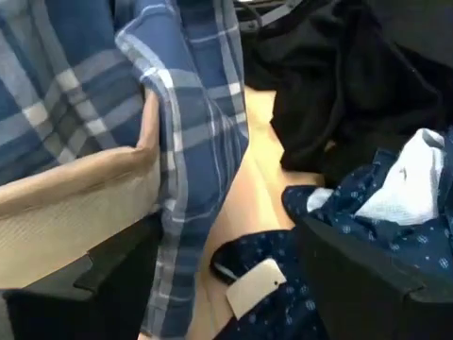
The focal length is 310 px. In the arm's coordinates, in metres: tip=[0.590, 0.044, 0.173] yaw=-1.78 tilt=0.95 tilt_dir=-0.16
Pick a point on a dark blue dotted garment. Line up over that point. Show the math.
Dark blue dotted garment: pixel (447, 246)
Going straight down, the gripper lands at: (225, 308)
Gap right in the picture ≈ 0.117 m
Gap up in the picture ≈ 0.013 m
Picture right, in the arm's axes = (cos(yaw), sin(yaw)) = (cos(-1.78), sin(-1.78)) = (-0.208, -0.978)
Picture up, in the arm's axes = (-sin(yaw), cos(yaw)) = (0.978, -0.208)
Move = gap right × picture right + gap up × picture up = 0.117 × (-0.208, -0.978) + 0.013 × (0.978, -0.208) = (-0.012, -0.117) m
Target = tip + move = (0.590, 0.044) + (-0.012, -0.117) = (0.578, -0.073) m
Distance to move = √((-0.012)² + (-0.117)²) = 0.118 m
Lined up to begin with (within 0.02 m)? 0.118 ≥ 0.02, so no
